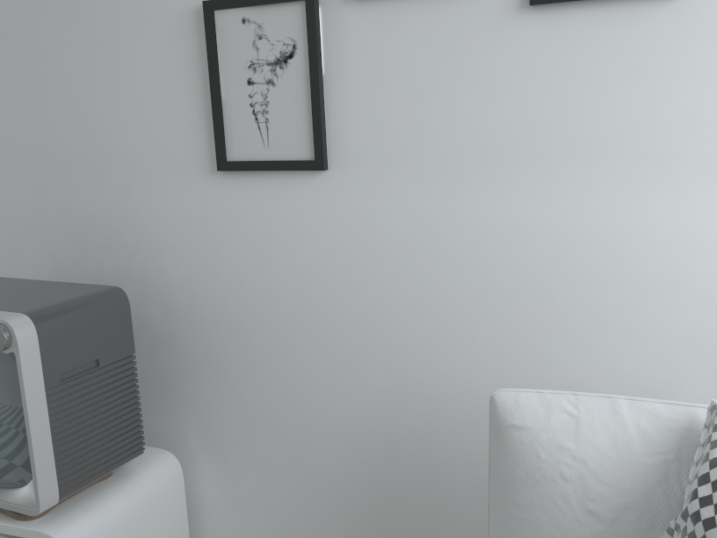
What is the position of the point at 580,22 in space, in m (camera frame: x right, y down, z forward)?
(0.33, -0.36, 1.15)

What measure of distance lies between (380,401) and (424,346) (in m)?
0.15

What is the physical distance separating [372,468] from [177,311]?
1.70 ft

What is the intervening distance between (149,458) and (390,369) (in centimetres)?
57

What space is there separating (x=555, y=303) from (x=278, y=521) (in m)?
0.76

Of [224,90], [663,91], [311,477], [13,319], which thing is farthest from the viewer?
[311,477]

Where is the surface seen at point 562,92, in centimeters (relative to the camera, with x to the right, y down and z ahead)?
(31, -27, 119)

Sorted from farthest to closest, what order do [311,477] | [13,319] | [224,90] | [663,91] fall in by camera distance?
[311,477], [224,90], [13,319], [663,91]

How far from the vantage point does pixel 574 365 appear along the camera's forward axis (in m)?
1.26

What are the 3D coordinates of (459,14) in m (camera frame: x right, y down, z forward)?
(0.16, -0.40, 1.23)

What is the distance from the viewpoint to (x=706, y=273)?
3.74ft

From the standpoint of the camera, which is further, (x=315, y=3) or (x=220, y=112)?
(x=220, y=112)

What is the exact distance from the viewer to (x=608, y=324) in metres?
1.22

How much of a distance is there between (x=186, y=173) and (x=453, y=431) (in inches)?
28.1

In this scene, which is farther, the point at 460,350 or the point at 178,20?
the point at 178,20

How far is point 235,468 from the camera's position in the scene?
1630 mm

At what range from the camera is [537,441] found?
40.5 inches

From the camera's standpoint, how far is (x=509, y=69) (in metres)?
1.22

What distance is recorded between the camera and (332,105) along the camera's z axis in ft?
4.48

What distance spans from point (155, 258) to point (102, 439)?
382 millimetres

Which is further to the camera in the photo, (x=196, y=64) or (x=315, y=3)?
(x=196, y=64)

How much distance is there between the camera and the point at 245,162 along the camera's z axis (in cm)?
145

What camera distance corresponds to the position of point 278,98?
1400 mm
